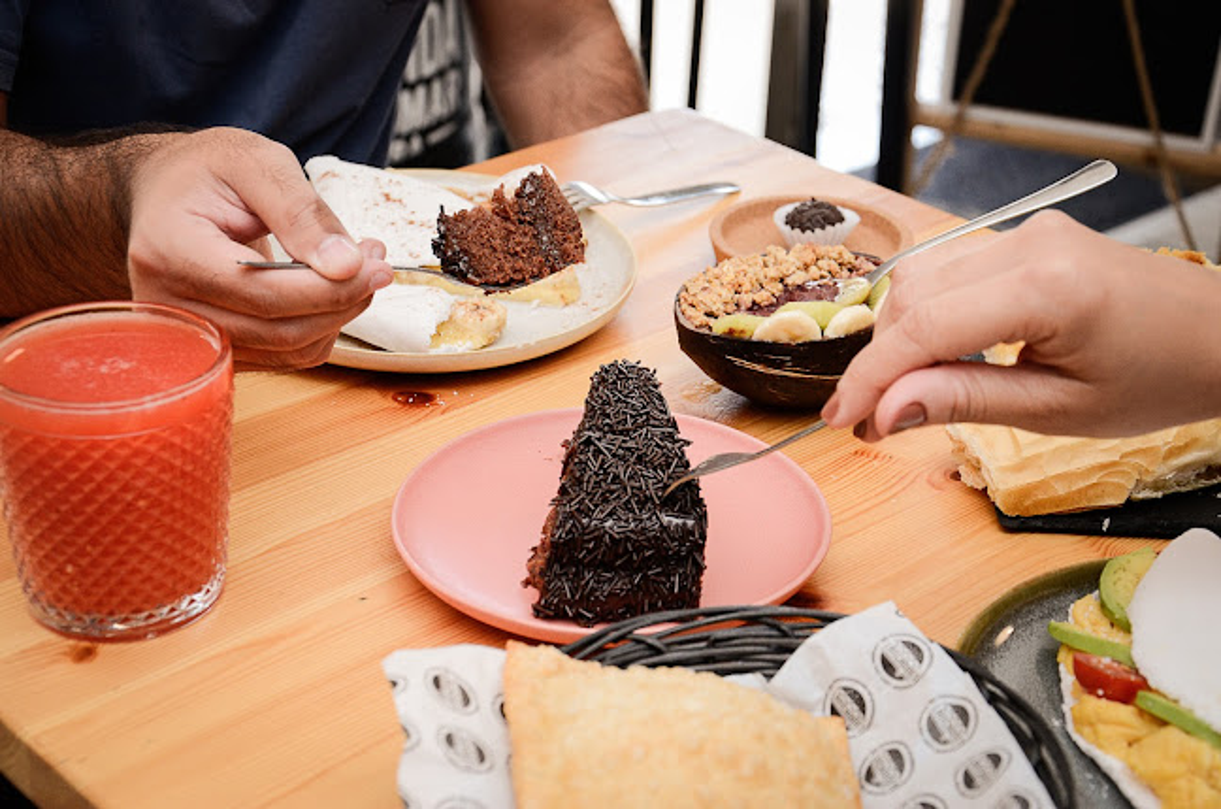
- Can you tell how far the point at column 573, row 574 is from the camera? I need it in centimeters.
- 81.8 cm
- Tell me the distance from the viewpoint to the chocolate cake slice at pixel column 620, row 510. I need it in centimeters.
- 82.5 cm
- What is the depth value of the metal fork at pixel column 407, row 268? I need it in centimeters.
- 110.1 cm
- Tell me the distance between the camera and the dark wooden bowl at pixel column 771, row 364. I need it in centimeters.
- 95.6 cm
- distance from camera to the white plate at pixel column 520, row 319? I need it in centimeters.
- 108.0 cm
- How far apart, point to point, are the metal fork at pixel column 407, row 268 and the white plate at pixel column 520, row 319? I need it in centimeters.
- 7.7 cm
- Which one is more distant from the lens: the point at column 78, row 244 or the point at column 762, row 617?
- the point at column 78, row 244
